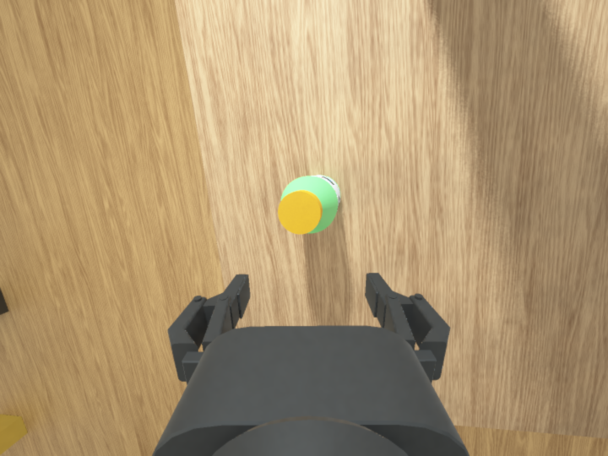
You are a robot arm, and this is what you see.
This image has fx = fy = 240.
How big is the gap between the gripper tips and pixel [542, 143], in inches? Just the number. 11.1
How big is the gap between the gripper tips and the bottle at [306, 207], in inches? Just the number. 2.2
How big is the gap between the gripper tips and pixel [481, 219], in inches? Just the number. 8.9
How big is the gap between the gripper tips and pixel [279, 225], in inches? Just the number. 6.0
